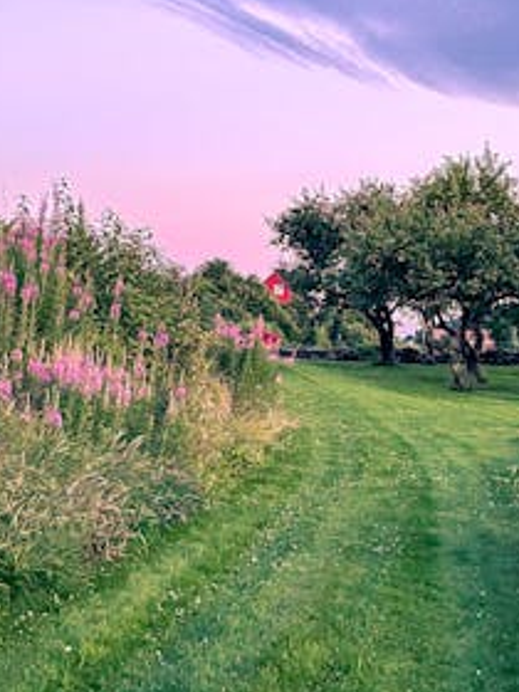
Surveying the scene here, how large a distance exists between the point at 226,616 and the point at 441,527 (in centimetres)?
319

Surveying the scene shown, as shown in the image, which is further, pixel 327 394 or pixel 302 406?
pixel 327 394

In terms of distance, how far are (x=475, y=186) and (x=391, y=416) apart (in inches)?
953

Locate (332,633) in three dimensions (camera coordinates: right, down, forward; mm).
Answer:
(471, 1848, 5387)

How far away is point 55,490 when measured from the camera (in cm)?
629

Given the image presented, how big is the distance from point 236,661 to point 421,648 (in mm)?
1193

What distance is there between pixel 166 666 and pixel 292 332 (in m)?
36.4

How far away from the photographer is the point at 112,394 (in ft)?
27.4

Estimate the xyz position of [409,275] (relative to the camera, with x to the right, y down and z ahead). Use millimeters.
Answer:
(5132, -2410, 28583)

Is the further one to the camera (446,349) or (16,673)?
(446,349)

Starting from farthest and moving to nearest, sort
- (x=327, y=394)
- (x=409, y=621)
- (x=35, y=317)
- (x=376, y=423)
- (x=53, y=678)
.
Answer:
(x=327, y=394) → (x=376, y=423) → (x=35, y=317) → (x=409, y=621) → (x=53, y=678)

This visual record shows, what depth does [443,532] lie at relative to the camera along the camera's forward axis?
26.0ft

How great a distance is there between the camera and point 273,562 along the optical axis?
22.2 feet

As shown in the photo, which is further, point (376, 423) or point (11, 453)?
point (376, 423)

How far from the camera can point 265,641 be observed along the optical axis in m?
5.22

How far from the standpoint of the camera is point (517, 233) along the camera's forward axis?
28263 millimetres

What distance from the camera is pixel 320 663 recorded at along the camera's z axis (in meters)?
4.92

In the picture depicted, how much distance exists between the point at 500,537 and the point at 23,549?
4.40 metres

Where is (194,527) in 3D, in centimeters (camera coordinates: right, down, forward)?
(-57, 160, 741)

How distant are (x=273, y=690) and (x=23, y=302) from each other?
5556mm

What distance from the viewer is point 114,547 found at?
20.9 feet

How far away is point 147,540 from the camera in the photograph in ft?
22.4

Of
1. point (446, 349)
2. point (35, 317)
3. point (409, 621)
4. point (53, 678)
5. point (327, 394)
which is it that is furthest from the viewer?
point (446, 349)
